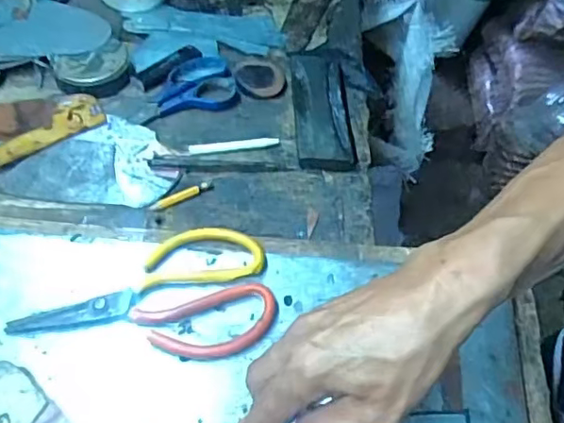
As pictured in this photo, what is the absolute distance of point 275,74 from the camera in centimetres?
61.4

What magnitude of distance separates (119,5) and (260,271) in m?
0.432

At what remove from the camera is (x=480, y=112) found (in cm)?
183.4

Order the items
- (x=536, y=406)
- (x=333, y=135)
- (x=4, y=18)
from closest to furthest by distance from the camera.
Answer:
(x=536, y=406)
(x=333, y=135)
(x=4, y=18)

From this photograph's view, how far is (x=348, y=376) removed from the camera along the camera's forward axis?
291mm

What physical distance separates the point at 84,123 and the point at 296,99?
0.209m

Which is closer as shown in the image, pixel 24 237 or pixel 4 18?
pixel 24 237

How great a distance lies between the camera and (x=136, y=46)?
0.632m

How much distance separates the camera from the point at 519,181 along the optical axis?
1.074ft

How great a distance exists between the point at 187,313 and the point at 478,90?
1.692 metres

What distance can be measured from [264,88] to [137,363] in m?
0.322

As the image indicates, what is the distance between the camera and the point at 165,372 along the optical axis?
0.391 meters

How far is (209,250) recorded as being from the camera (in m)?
0.445

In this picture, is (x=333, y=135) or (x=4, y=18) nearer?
(x=333, y=135)

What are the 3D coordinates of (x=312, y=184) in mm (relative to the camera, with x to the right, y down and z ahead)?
(28, -25, 530)

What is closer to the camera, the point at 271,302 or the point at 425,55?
the point at 271,302

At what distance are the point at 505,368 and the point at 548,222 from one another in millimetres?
138

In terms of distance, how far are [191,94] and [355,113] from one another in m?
0.168

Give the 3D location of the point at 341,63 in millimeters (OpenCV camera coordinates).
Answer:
(66, -162, 632)

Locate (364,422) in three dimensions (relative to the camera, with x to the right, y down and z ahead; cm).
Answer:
(4.2, 10.8, 29.6)

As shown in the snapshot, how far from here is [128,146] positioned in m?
0.535

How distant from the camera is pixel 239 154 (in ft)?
1.782

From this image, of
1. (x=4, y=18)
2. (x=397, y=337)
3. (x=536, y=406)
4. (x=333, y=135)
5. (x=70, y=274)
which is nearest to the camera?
(x=397, y=337)
